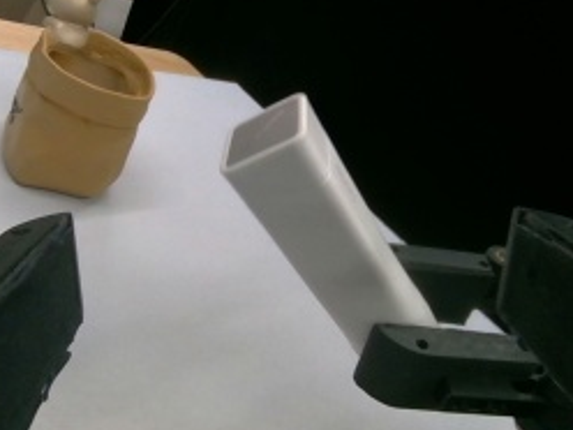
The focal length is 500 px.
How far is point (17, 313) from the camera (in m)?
0.08
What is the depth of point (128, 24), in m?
1.46
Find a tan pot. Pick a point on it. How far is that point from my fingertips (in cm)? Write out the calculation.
Where the fingertips would meet: at (281, 239), depth ≈ 11.4 cm
Tan pot: at (86, 86), depth ≈ 24.6 cm
Forward = object depth − fingertip depth = 24.6 − 11.4 = 13.2 cm
Right of the fingertips ≈ -8.4 cm
Down from the fingertips ≈ -6.6 cm
Straight-line distance = √(forward² + right² + down²) = √(13.2² + (-8.4)² + (-6.6)²) = 17.0 cm
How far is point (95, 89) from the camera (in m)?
0.25
